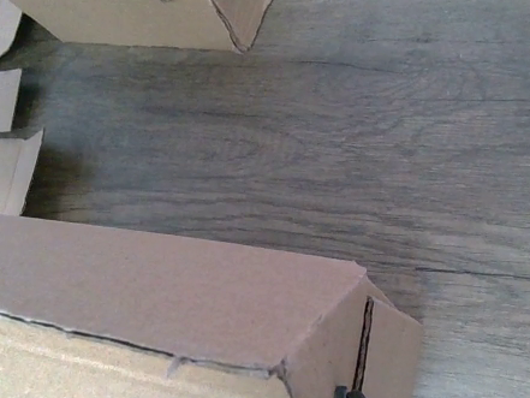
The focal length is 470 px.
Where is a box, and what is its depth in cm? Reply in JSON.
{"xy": [221, 0], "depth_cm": 31.0}
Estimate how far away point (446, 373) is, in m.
0.273
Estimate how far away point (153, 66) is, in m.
0.375
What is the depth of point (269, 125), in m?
0.336
